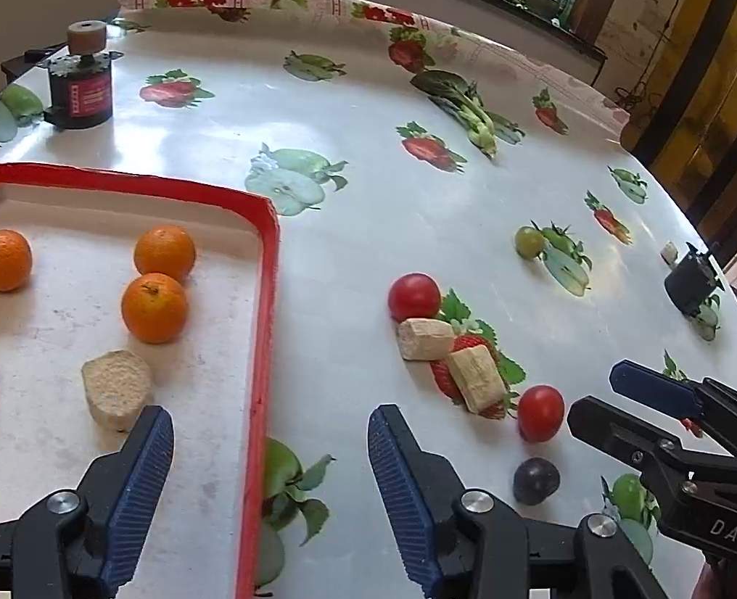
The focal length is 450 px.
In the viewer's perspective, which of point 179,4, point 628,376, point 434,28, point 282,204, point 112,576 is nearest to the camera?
point 112,576

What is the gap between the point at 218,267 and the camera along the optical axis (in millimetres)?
258

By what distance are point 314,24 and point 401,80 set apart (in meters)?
0.145

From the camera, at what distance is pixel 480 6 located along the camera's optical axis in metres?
1.148

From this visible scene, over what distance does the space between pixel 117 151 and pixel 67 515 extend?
1.056 feet

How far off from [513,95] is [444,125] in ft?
0.810

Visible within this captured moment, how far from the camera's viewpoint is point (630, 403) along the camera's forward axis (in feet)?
1.045

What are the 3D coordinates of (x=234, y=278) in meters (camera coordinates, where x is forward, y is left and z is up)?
(0.257, 0.079, 0.013)

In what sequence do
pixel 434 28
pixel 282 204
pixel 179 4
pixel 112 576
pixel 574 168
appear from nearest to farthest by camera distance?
pixel 112 576, pixel 282 204, pixel 179 4, pixel 434 28, pixel 574 168

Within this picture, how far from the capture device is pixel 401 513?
0.089 metres

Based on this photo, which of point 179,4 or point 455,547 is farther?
point 179,4

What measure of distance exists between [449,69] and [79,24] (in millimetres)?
527

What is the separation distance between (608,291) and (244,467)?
0.380m

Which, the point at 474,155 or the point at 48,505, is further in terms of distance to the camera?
the point at 474,155

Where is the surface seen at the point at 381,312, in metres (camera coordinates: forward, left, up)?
(0.283, -0.008, -0.008)

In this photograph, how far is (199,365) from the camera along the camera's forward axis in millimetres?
213

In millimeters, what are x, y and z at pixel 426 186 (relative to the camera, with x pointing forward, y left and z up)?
(396, -55, 101)

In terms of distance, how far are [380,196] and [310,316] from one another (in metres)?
0.145

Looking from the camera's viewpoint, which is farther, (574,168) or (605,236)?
(574,168)

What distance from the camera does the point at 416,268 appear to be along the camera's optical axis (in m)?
0.319

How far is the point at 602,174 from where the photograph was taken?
0.624 meters

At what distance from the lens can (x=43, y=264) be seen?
0.211m

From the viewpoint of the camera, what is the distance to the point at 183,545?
157mm
